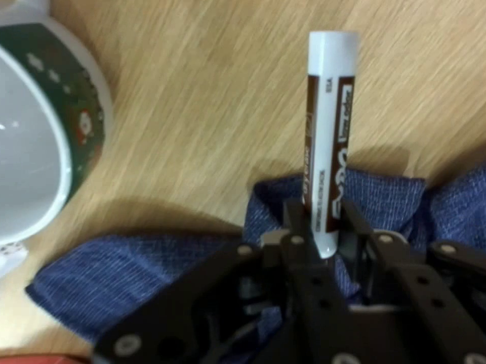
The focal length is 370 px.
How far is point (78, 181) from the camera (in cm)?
18.8
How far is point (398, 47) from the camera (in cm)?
22.4
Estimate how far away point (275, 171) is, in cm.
26.9
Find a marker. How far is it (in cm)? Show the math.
Position in the image: (329, 121)
Endpoints: (304, 143), (347, 145)
Size in pixels = √((347 − 304)² + (145 − 143)²) = 43 px
Real size ≈ 1.6 cm
Distance = focal length × real size ÷ size in pixels = 370 × 1.6 ÷ 43 = 13.8 cm
